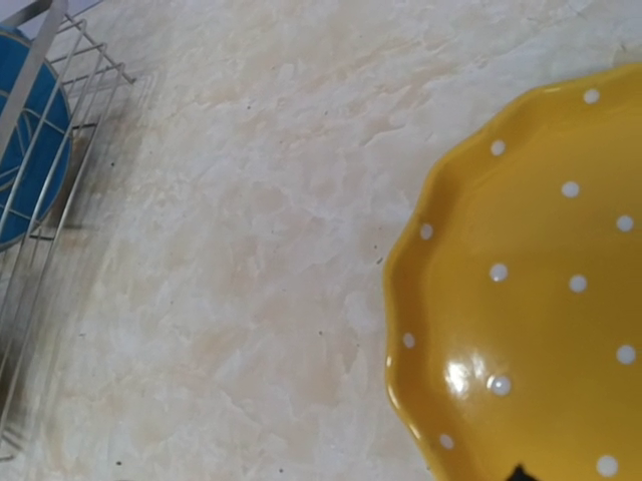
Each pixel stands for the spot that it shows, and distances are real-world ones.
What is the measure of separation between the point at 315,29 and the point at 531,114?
19.7 centimetres

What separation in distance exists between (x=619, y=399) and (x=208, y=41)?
0.398 m

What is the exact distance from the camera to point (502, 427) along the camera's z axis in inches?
7.01

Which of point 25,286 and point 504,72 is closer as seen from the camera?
point 504,72

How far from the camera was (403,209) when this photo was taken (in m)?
0.267

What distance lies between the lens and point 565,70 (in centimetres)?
24.3

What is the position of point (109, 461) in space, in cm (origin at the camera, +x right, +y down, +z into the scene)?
(-14.0, 15.0, 31.8)

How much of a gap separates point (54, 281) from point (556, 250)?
1.316 feet

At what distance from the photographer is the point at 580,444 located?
162 mm

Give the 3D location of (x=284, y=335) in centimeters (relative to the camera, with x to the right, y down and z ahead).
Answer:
(-1.7, 5.2, 28.0)

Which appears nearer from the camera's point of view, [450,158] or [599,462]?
[599,462]

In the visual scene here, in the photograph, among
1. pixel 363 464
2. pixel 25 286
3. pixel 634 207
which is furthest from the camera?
pixel 25 286

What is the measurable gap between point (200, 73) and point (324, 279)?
0.228 m

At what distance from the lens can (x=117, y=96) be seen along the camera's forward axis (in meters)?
0.470

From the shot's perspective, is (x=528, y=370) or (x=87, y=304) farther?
(x=87, y=304)

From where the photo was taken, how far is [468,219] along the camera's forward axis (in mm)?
214

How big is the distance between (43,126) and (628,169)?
0.416m

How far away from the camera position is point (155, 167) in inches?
15.53

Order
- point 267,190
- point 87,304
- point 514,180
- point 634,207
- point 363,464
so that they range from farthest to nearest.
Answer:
point 87,304, point 267,190, point 363,464, point 514,180, point 634,207

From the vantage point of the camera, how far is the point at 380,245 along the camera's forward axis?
267 mm

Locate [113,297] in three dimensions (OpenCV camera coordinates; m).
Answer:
(-0.153, 0.042, 0.370)

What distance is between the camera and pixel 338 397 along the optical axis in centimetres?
25.1

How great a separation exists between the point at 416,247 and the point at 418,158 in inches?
3.10
